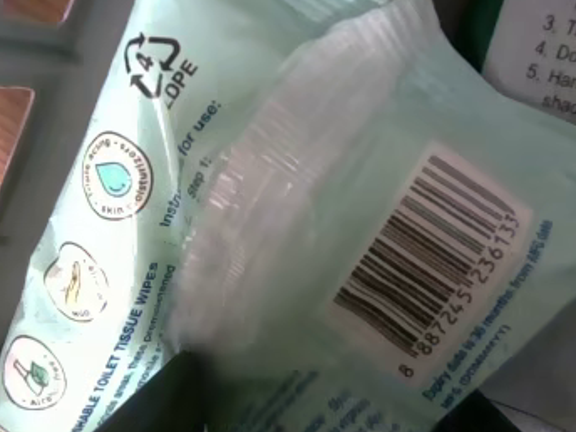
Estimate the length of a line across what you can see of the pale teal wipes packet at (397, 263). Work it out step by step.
True size ≈ 4.7 cm
Edge pixels: (262, 104), (489, 372)
Apparent size = √((489 − 262)² + (372 − 104)²) = 351 px
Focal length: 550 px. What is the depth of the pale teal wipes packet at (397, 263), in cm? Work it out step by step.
Depth = focal length × true size ÷ apparent size = 550 × 4.7 ÷ 351 = 7.4 cm
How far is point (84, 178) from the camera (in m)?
0.088
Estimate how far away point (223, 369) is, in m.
0.081
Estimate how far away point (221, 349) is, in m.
0.080
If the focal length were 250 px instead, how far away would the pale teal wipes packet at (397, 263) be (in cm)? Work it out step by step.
Depth = focal length × true size ÷ apparent size = 250 × 4.7 ÷ 351 = 3.3 cm
